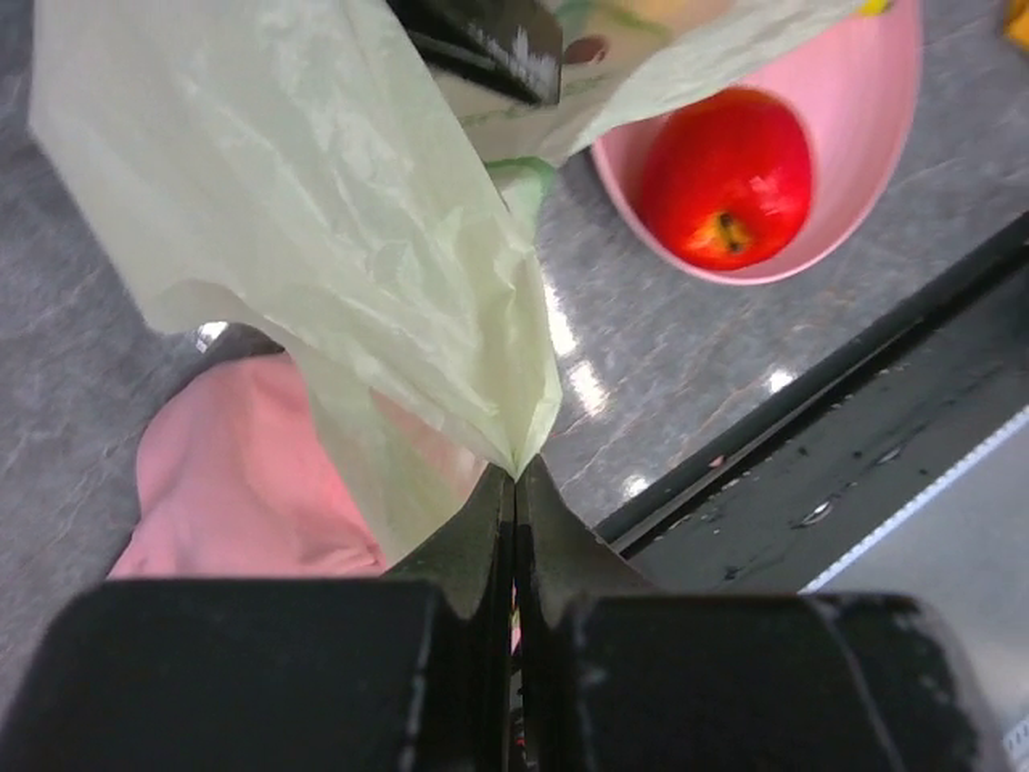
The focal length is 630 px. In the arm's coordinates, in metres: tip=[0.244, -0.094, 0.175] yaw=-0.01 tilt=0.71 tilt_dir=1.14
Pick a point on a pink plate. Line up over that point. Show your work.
Pink plate: pixel (848, 81)
Going straight down, the gripper lands at: (404, 349)
Gap right in the picture ≈ 0.246 m
Gap up in the picture ≈ 0.134 m
Picture right, in the arm's axes = (cos(yaw), sin(yaw)) = (cos(-0.01), sin(-0.01)) = (1.000, -0.010)
Picture up, in the arm's axes = (-sin(yaw), cos(yaw)) = (0.010, 1.000)
Move = gap right × picture right + gap up × picture up = 0.246 × (1.000, -0.010) + 0.134 × (0.010, 1.000) = (0.247, 0.132) m
Goal = tip + move = (0.244, -0.094) + (0.247, 0.132) = (0.491, 0.038) m
Distance to move = √(0.247² + 0.132²) = 0.280 m
Lined up before the move (within 0.02 m)? 0.280 ≥ 0.02, so no
